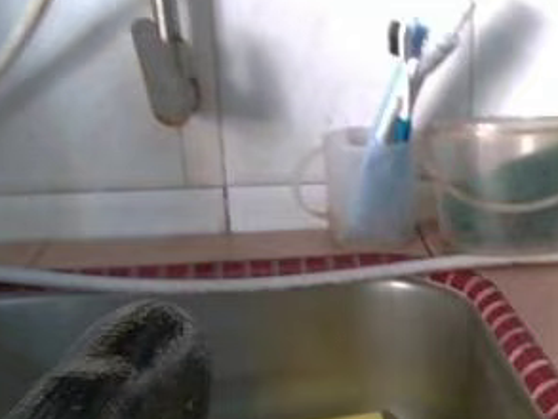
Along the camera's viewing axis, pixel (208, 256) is 57 centimetres out.
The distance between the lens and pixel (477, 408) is 46 centimetres.
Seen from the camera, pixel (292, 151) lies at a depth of 60 centimetres.
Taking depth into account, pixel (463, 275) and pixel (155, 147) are 25 centimetres apart.
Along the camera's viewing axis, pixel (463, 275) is 50 centimetres out.
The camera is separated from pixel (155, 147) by 59 centimetres.
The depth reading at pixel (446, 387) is 51 centimetres.
